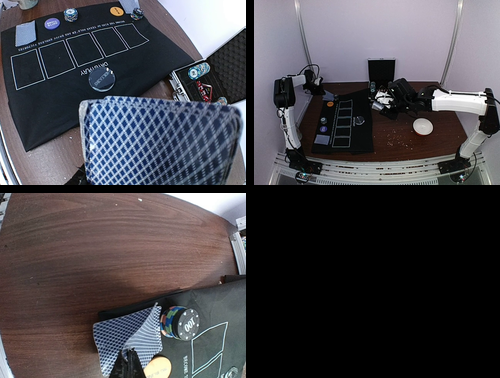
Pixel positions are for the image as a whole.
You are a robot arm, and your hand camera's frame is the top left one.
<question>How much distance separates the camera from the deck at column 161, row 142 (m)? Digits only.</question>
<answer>0.049</answer>
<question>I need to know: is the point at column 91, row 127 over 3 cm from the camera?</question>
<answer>Yes</answer>
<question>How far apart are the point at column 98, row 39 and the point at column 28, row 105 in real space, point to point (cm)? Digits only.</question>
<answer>24.7</answer>
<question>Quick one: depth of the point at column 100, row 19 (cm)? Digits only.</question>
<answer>36.7</answer>
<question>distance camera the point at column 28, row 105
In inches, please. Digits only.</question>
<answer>8.5</answer>
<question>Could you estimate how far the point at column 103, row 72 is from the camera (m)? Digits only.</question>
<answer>0.300</answer>
